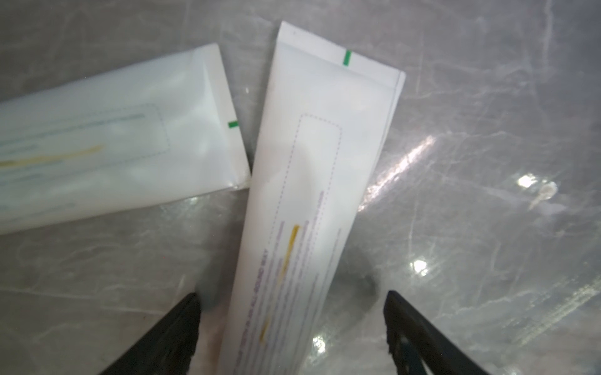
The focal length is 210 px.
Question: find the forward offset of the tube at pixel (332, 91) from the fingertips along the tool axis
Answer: Approximately 1.7 centimeters.

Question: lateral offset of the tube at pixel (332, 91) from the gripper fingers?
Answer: 1.3 centimeters to the right, roughly.

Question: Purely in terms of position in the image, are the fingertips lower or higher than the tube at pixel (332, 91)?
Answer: In the image, the fingertips appear lower than the tube at pixel (332, 91).

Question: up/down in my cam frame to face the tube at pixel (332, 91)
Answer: Needs to go up.

